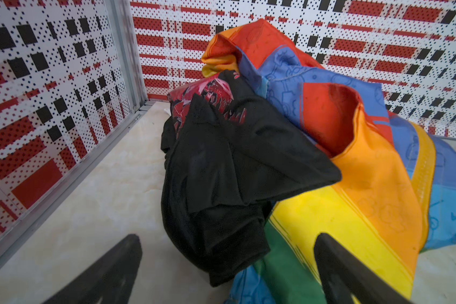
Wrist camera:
Question: How much reach is still needed along the approach axis to get level with the black garment @ <242, 160>? A rough figure will do.
Answer: 87 mm

Question: Should the hand be moved left or right to match up with the black garment @ <242, 160>?
Answer: Right

Question: Is the tool tip left of the rainbow fabric @ <401, 206>?
Answer: Yep

